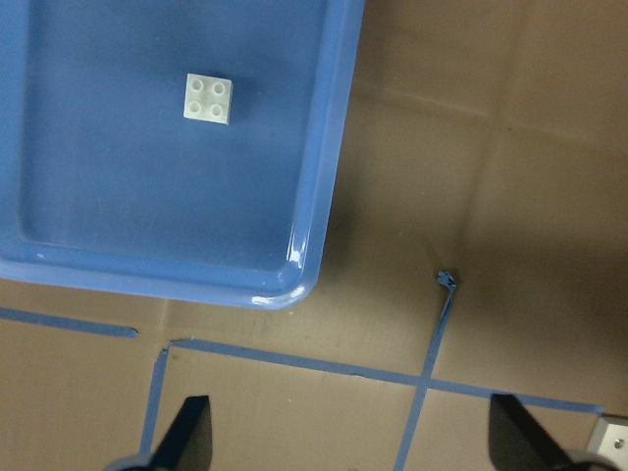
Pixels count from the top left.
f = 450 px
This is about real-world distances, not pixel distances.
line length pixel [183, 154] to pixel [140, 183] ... 41 millimetres.
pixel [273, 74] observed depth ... 360 millimetres.
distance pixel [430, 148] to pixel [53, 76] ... 302 millimetres.
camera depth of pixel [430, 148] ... 386 millimetres.
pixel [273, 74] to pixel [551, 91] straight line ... 236 millimetres.
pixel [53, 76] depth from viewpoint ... 344 millimetres.
